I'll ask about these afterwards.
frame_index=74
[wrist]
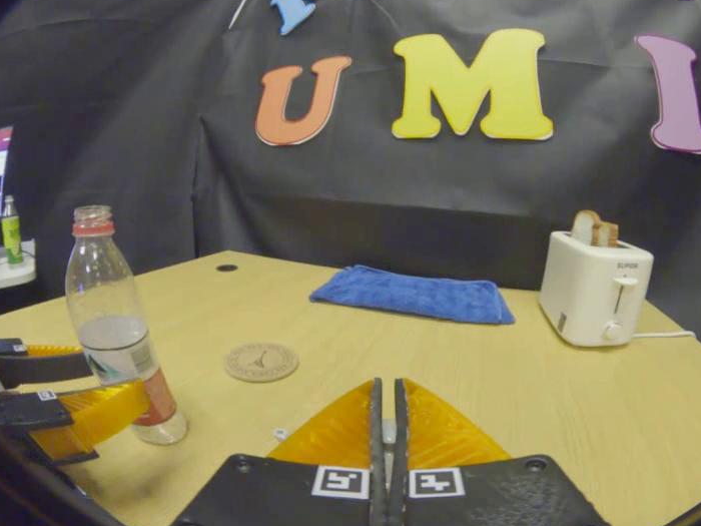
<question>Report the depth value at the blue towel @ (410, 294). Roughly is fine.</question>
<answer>565 millimeters</answer>
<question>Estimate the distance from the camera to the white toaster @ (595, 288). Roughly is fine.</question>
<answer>327 millimeters</answer>
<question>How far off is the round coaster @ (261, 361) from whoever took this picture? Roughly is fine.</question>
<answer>366 millimeters</answer>
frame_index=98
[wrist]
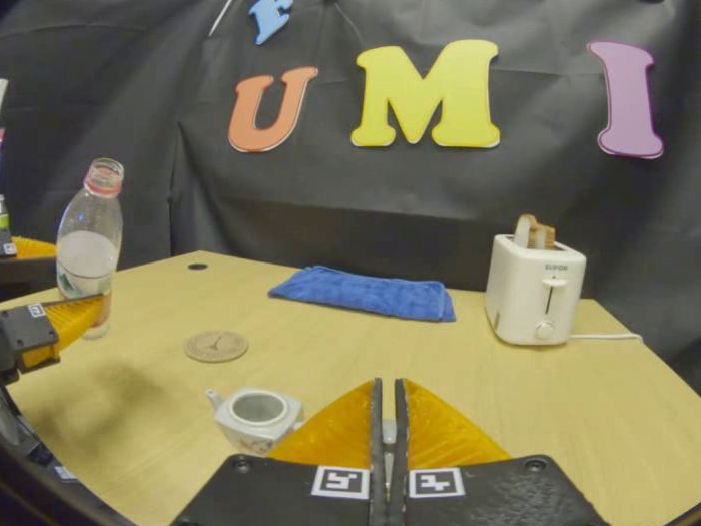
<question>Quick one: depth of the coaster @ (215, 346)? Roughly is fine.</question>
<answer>409 millimeters</answer>
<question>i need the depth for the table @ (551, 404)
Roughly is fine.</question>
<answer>271 millimeters</answer>
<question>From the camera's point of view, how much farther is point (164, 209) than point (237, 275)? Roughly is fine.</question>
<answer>303 millimeters</answer>
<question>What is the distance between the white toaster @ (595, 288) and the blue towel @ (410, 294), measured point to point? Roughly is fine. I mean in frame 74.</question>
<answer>317 millimeters</answer>
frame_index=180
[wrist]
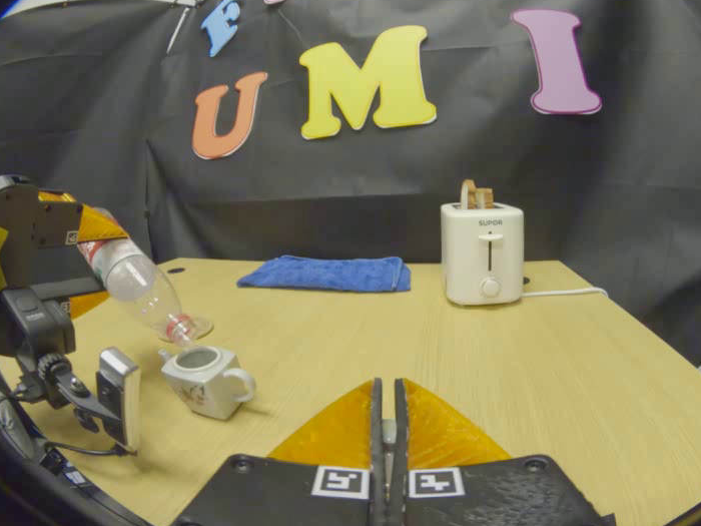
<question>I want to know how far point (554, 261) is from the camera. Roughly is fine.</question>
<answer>608 millimeters</answer>
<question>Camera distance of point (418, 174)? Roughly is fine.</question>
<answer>653 millimeters</answer>
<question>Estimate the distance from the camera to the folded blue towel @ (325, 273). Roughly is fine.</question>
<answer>646 millimeters</answer>
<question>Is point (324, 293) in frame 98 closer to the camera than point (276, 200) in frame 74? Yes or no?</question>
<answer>yes</answer>
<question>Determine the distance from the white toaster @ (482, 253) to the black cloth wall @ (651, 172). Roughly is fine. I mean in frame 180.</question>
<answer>444 millimeters</answer>
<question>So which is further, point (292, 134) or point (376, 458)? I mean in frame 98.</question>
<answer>point (292, 134)</answer>
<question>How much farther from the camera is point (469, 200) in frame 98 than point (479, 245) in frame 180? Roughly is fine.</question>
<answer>188 millimeters</answer>
